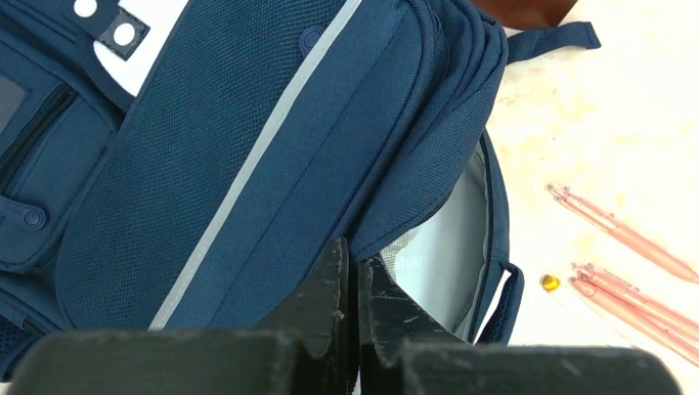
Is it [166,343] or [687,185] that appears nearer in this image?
[166,343]

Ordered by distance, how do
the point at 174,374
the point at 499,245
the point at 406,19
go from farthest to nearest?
the point at 499,245, the point at 406,19, the point at 174,374

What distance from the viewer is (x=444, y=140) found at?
14.5 centimetres

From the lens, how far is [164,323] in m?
0.186

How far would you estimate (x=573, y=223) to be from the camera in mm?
358

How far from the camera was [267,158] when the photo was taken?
179mm

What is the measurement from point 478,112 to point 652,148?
0.989 feet

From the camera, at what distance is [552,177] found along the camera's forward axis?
14.14 inches

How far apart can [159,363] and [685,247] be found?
0.442 m

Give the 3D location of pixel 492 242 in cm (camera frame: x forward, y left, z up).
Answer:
(28.1, -9.2, -2.8)

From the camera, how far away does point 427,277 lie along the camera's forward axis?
316 millimetres

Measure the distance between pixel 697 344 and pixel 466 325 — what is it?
9.14 inches

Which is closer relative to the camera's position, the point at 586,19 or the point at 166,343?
the point at 166,343

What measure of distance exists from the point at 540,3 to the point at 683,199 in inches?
7.98

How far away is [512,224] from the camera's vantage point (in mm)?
355

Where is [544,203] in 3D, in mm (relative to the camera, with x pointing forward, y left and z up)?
(358, -160, -5)

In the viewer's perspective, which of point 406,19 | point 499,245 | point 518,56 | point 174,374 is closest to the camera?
point 174,374

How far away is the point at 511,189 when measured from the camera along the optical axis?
35.7 centimetres

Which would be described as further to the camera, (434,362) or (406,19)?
(406,19)

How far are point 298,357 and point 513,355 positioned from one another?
18 mm

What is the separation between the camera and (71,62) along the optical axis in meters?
0.266

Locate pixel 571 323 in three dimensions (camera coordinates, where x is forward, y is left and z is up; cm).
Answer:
(35.4, -18.0, -10.2)

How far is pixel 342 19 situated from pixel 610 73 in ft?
0.976
